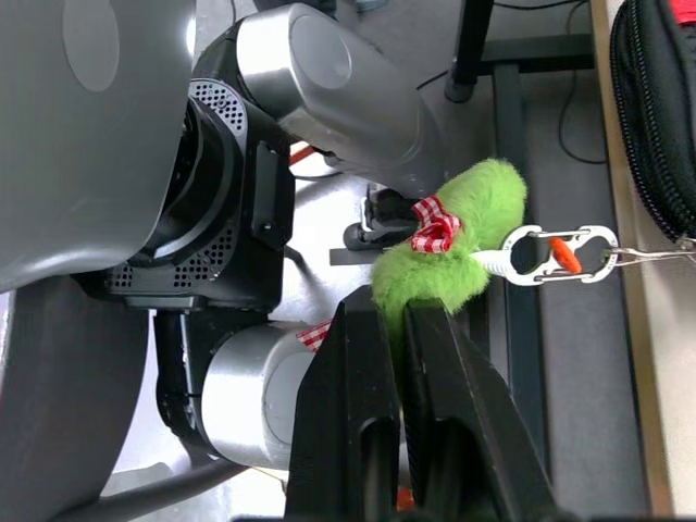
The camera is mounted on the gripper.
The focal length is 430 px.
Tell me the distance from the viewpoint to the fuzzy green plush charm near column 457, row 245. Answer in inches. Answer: 3.7
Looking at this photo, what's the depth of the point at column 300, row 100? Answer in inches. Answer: 11.1
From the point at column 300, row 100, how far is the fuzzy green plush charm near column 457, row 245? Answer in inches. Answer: 8.7
